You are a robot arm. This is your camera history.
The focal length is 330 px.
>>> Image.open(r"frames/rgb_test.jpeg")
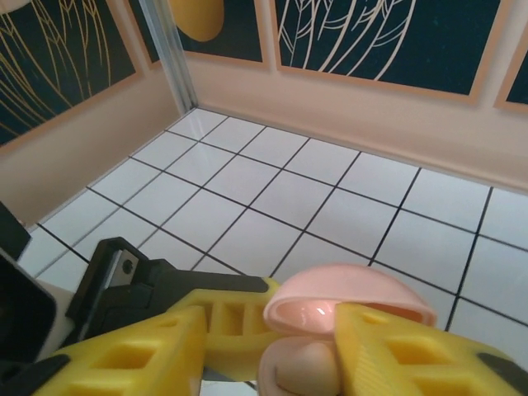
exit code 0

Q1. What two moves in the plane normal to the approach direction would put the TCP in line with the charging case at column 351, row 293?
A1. 21mm to the right and 11mm up in the gripper's own frame.

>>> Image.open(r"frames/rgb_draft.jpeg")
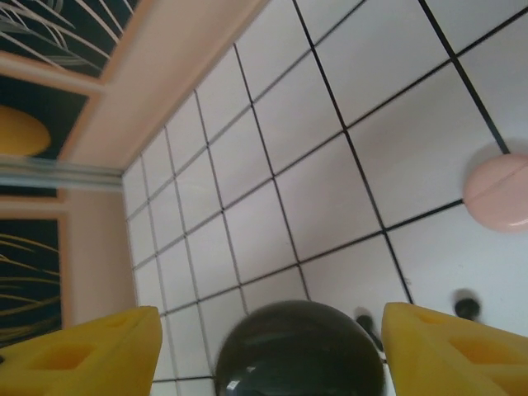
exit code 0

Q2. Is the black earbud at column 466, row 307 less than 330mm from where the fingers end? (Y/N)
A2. Y

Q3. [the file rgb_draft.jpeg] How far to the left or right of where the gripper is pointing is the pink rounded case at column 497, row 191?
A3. Probably 143mm to the right.

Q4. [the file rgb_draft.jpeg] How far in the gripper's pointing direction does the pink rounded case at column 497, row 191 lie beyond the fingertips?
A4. Around 115mm to go.

